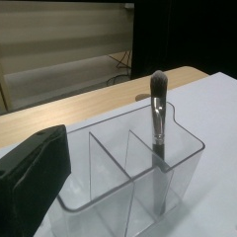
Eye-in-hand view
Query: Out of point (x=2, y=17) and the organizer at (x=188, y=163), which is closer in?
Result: the organizer at (x=188, y=163)
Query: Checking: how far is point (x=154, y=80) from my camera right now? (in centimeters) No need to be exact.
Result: 19 cm
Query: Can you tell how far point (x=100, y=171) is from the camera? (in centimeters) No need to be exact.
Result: 17 cm
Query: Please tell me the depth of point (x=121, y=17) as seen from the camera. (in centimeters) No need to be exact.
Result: 157 cm
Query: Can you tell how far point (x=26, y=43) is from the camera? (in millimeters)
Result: 1294 mm
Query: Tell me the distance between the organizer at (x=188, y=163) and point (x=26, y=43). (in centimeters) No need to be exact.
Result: 134 cm
